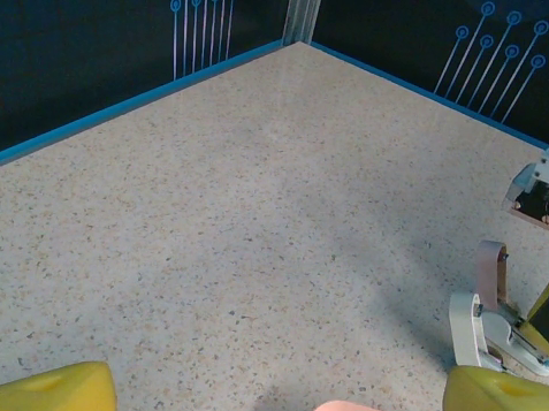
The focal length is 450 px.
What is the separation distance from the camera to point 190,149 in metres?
0.473

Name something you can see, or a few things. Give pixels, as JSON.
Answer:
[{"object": "stapler", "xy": [485, 322]}]

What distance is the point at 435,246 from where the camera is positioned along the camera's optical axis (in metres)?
0.424

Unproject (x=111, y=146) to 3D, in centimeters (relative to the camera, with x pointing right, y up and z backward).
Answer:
(-16.4, 5.9, -45.1)

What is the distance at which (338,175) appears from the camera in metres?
0.485

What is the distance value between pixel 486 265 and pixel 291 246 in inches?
6.07

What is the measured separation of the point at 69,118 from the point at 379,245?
1.166ft

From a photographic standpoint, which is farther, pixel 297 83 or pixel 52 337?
pixel 297 83

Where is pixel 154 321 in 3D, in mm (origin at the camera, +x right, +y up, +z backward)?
(-84, -81, -309)

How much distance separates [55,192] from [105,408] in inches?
13.44

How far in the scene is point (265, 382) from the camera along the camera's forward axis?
29.0 centimetres

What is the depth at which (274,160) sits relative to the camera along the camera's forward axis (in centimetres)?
48.4

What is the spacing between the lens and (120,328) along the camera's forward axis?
0.984 ft

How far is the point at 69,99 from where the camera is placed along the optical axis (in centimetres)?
47.9

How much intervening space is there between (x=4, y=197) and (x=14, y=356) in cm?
15.6

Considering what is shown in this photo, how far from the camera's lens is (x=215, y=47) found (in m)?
0.644

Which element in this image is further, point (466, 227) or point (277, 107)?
point (277, 107)

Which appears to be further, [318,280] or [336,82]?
[336,82]
